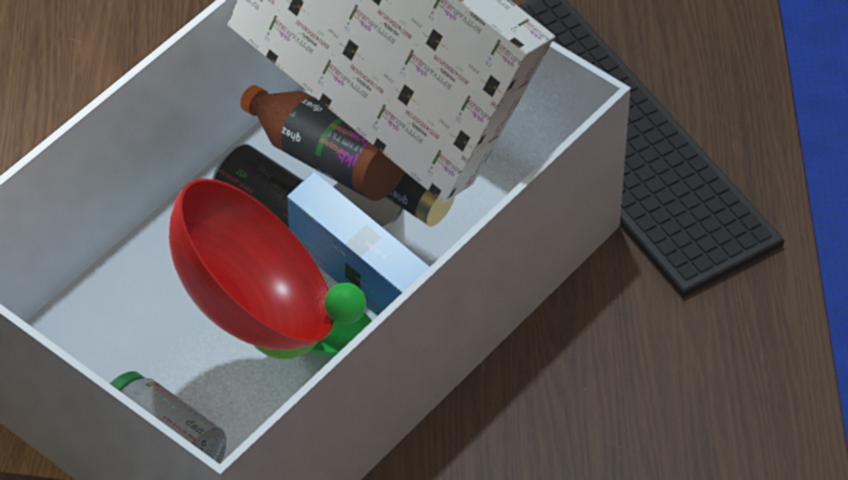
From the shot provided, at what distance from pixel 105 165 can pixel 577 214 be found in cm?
48.5

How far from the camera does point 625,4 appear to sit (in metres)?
2.99

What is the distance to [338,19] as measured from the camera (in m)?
2.57

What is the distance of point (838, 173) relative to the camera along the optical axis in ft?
13.08

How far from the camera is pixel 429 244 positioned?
277.3cm

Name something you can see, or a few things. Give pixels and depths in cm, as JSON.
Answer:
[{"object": "ball", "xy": [345, 303], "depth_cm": 250.8}, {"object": "bowl", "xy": [246, 268], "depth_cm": 257.8}]

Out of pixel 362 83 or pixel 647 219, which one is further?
pixel 647 219

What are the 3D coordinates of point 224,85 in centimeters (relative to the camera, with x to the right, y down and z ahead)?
(-21.2, -16.4, 278.4)

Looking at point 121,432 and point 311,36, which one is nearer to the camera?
point 121,432

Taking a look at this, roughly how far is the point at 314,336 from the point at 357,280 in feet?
0.40

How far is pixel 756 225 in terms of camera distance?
2.77 metres

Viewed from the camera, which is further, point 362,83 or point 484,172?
point 484,172

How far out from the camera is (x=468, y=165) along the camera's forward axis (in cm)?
256.4

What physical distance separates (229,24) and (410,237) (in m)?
0.31

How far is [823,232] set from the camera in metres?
3.92

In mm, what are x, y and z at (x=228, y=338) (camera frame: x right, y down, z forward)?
(-201, 101, 2698)

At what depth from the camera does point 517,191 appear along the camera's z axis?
2.54 m

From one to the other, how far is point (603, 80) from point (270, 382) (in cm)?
45.4
